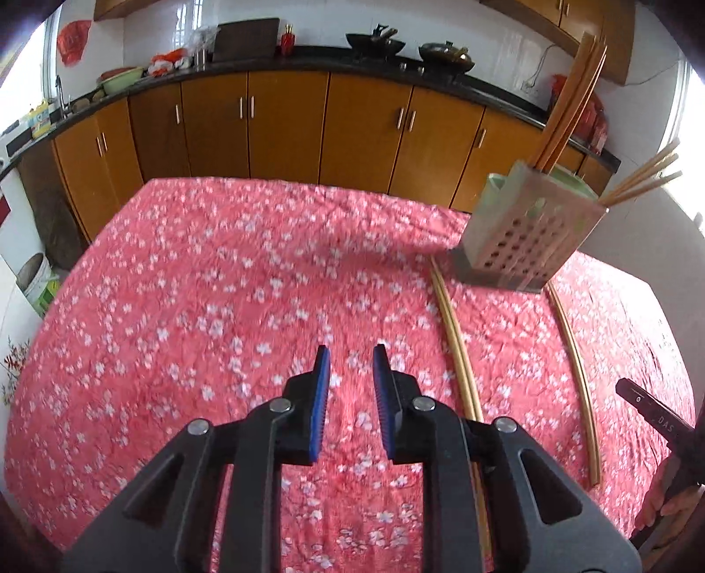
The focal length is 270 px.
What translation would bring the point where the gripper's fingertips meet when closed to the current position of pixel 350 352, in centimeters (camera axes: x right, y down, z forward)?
(0.0, 1.4, 7.2)

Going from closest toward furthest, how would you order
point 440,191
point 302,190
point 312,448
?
1. point 312,448
2. point 302,190
3. point 440,191

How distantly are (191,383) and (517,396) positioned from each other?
0.263m

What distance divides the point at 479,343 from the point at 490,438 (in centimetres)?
17.6

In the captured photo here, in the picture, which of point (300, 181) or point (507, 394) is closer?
point (507, 394)

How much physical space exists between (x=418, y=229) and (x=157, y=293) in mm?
294

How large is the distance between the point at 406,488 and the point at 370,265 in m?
0.199

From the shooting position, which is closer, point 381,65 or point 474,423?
point 474,423

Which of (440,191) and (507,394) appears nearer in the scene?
(507,394)

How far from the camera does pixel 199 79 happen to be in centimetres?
84.8

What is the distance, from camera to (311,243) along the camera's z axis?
10.81 inches

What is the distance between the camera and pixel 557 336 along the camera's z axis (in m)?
0.241

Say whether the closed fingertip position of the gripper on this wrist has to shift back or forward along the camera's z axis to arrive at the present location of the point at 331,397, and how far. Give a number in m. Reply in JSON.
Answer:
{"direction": "forward", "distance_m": 0.046}

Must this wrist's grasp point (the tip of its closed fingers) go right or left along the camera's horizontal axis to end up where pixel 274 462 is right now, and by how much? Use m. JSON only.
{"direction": "left", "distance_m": 0.019}

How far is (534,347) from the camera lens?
0.743 feet

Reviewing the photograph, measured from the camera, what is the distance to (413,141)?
1170mm

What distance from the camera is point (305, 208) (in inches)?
12.29

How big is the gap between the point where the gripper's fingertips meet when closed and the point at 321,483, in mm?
89

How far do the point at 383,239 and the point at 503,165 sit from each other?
1.373 meters

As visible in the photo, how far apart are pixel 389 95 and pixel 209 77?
33.90 inches

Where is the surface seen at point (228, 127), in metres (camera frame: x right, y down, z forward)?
(-0.607, -0.794, 1.073)

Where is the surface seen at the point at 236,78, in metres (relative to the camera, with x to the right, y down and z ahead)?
(-0.527, -0.961, 0.880)

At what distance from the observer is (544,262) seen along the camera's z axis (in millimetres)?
241

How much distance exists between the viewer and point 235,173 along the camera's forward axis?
4.214 ft

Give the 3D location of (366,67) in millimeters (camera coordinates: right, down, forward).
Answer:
(69, -988, 915)

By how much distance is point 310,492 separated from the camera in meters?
0.131

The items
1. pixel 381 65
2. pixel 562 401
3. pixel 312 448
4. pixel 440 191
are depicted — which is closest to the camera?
pixel 312 448
